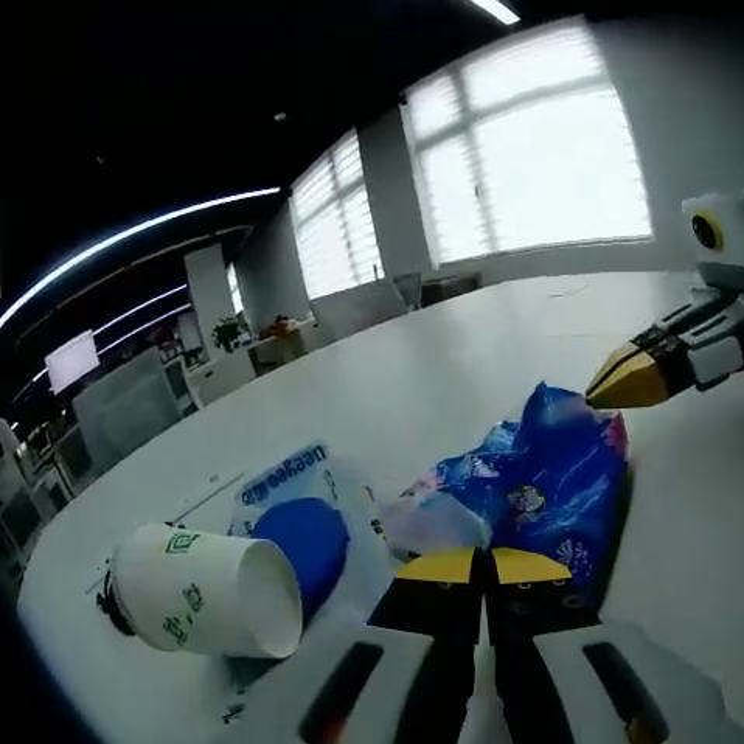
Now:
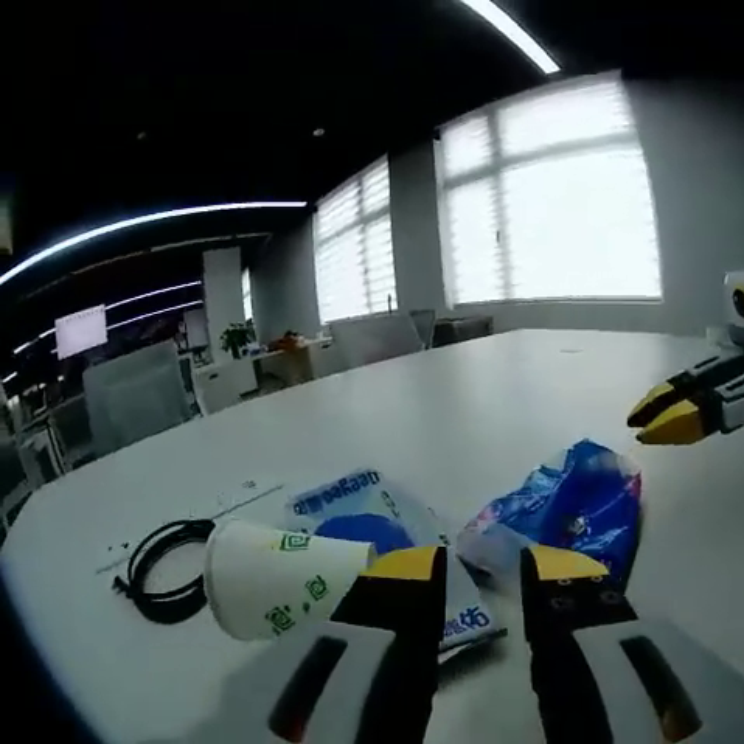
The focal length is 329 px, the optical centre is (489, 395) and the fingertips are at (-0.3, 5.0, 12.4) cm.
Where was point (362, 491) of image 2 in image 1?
[307, 471]
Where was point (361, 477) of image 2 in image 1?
[305, 456]
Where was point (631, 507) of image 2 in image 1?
[612, 460]
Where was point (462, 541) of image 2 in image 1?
[394, 514]
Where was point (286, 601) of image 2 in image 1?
[175, 611]
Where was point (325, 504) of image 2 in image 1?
[271, 489]
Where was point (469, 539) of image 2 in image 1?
[404, 513]
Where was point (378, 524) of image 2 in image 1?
[315, 509]
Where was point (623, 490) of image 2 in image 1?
[599, 438]
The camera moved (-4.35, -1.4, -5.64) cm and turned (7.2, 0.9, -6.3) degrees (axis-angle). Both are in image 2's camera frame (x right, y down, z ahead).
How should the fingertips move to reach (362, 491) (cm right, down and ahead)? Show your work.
Match in image 1: (307, 471)
Lens distortion: too large to triangulate
Estimated depth ≈ 27.9 cm
Right of the camera ≈ -11.7 cm
Down from the camera ≈ 8.9 cm
Offset = (right, down, depth) - fingertips = (-11.7, 8.9, 27.9) - (-0.3, 5.0, 12.4) = (-11.4, 3.9, 15.5) cm
Between the fingers? no
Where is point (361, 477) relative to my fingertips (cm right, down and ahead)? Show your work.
Match in image 1: (305, 456)
Lens distortion: too large to triangulate
Estimated depth ≈ 28.9 cm
Right of the camera ≈ -12.2 cm
Down from the camera ≈ 7.8 cm
Offset = (right, down, depth) - fingertips = (-12.2, 7.8, 28.9) - (-0.3, 5.0, 12.4) = (-11.9, 2.8, 16.5) cm
Between the fingers? no
